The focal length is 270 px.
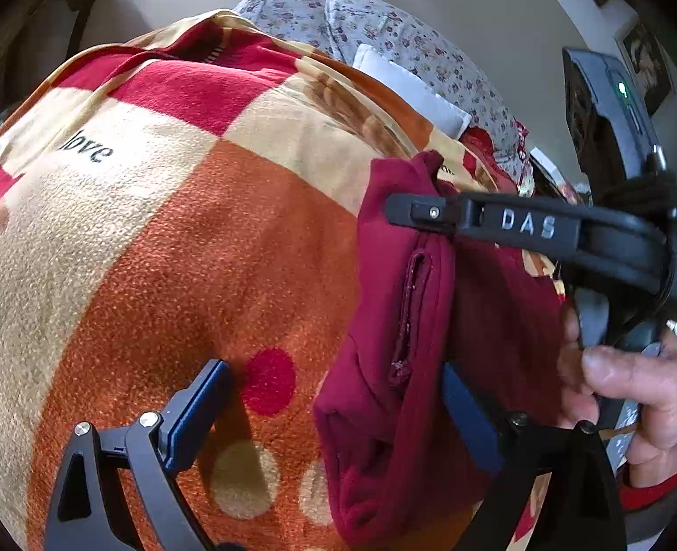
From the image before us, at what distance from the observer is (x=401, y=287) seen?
0.123 m

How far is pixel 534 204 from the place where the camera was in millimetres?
64

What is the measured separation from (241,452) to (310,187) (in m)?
0.155

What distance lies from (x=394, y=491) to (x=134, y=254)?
0.151 meters

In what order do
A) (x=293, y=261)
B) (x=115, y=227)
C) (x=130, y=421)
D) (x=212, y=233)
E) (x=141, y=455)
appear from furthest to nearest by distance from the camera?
(x=293, y=261) > (x=212, y=233) > (x=115, y=227) > (x=130, y=421) > (x=141, y=455)

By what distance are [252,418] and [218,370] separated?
2.9cm

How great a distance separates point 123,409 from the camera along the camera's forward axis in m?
0.068

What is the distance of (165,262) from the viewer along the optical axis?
0.104 metres

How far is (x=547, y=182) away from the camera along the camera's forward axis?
1.021m

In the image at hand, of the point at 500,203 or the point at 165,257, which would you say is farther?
the point at 165,257

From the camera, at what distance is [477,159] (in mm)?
484

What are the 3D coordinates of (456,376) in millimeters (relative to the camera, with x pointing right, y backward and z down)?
(47, -94, 39)

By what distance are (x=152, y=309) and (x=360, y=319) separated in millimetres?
97

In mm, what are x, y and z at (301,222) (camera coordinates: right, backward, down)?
(-22, -159, -32)

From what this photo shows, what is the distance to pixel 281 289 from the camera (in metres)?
0.139

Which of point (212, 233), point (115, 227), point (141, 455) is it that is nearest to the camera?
point (141, 455)

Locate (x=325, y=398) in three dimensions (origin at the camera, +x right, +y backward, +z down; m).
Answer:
(-0.006, -0.115, 0.056)

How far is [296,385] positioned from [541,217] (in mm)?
123

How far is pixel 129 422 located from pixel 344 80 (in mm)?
417

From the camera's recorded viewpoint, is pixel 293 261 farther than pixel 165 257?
Yes

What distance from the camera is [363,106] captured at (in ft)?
0.847

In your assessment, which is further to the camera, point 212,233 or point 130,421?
point 212,233

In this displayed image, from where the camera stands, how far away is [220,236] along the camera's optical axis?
0.421 ft
